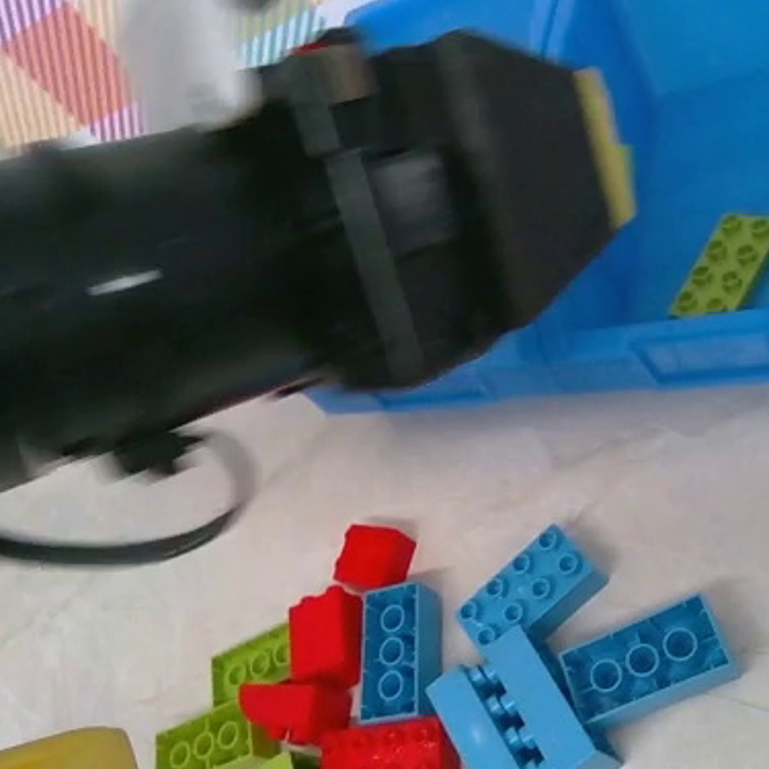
**If the lime green studded brick at (718, 284) were dragged vertically to the bottom of the photo, would the bottom-right quarter contain it?**
Yes

**To make the lime green studded brick at (718, 284)'s bounding box enclose the red block at (396, 761) as well, do you extend it on the left or right side?**
Left

**If this picture were rotated 90 degrees counterclockwise, which of the red block at (396, 761) or the lime green studded brick at (718, 284) would be further left?**
The lime green studded brick

